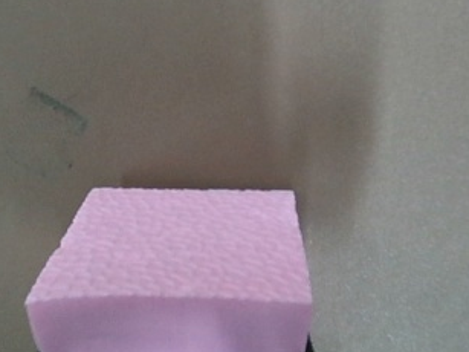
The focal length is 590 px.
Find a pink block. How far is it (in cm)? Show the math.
Position in the image: (171, 300)
Edge pixels: (38, 347), (303, 347)
Apparent size = 303 − 38 = 265 px
True size ≈ 5.4 cm
Distance = focal length × true size / apparent size = 590 × 5.4 / 265 = 12.0 cm
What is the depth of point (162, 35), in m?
0.170
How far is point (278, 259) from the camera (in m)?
0.132
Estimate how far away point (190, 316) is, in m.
0.117
